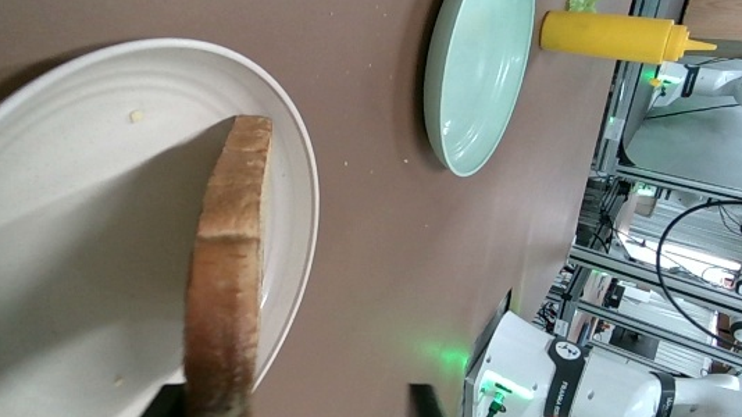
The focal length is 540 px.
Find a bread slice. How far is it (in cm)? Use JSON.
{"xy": [227, 253], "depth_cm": 15.0}
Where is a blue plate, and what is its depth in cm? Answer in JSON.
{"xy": [481, 41], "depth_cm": 49.4}
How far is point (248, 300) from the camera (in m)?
0.15
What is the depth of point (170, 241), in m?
0.24
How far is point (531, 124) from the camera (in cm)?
76.9
